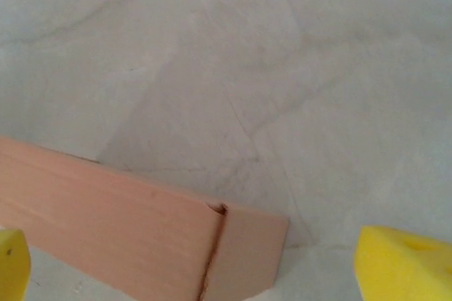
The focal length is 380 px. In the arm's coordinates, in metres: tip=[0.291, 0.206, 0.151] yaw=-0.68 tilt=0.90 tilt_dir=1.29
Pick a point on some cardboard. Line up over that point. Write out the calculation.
Cardboard: at (190, 254)
Spot straight below the gripper: (302, 244)
Offset right in the image ≈ -0.019 m
Offset up in the image ≈ -0.002 m
Image right, in the arm's axes = (cos(yaw), sin(yaw)) = (cos(-0.68), sin(-0.68)) = (0.778, -0.629)
Image up, in the arm's axes = (-sin(yaw), cos(yaw)) = (0.629, 0.778)
Move = offset right × image right + offset up × image up = -0.019 × (0.778, -0.629) + (-0.002) × (0.629, 0.778) = (-0.016, 0.010) m
New position = tip + move = (0.291, 0.206) + (-0.016, 0.010) = (0.275, 0.216) m
Distance to move = √((-0.016)² + 0.010²) = 0.019 m
Lined up to begin with (within 0.02 m)? 0.019 < 0.02, so yes
